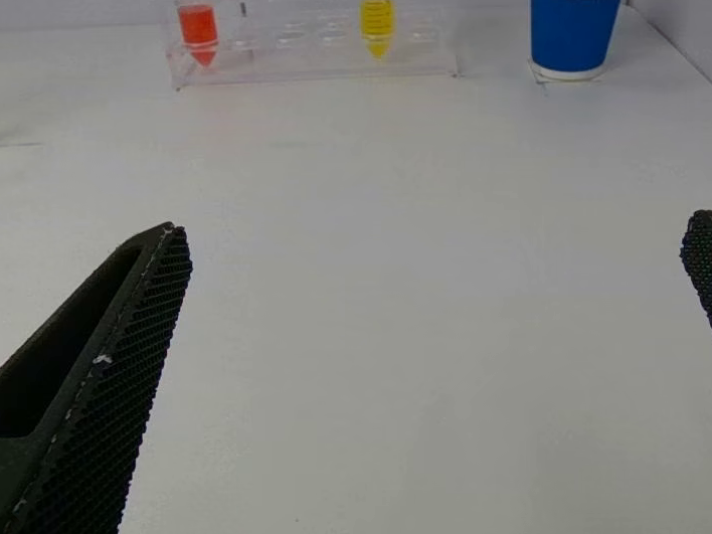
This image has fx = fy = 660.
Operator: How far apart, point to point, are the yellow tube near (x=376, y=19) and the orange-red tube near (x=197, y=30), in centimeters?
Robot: 14.4
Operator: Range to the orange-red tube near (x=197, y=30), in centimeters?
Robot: 52.9
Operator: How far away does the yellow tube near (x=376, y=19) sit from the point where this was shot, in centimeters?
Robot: 51.7
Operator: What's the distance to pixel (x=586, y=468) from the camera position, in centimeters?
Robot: 24.3
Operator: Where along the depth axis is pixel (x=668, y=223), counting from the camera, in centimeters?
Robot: 35.9
